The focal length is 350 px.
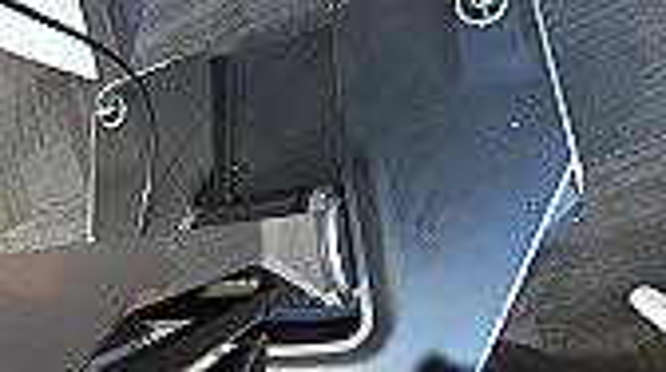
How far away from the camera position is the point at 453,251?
35.4 cm

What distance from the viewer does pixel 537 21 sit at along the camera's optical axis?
37.3 centimetres

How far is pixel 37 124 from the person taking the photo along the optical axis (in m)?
0.973

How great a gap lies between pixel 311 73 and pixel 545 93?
11.24 inches

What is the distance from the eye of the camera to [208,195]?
1.545 ft

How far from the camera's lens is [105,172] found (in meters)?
0.540

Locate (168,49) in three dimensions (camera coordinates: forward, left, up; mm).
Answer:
(848, 381, 344)

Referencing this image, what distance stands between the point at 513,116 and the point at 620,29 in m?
0.401

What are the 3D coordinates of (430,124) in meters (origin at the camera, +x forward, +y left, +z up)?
(0.391, -0.120, 0.073)

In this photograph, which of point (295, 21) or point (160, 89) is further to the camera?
point (295, 21)

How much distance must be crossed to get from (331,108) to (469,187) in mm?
204

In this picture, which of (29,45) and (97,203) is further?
(29,45)

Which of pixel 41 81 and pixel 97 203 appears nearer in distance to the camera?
pixel 97 203

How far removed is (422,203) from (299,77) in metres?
0.252

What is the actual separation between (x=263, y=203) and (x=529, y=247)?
271 millimetres

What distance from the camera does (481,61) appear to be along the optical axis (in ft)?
1.256

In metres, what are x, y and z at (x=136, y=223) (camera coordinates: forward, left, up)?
(0.503, 0.272, -0.050)

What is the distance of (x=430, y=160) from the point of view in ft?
1.260

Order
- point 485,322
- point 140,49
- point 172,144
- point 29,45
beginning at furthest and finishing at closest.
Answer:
1. point 140,49
2. point 29,45
3. point 172,144
4. point 485,322

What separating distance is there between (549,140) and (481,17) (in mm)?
156

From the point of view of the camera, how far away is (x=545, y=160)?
351mm

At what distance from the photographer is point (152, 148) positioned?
50.4 cm

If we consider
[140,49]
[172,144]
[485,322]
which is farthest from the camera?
[140,49]
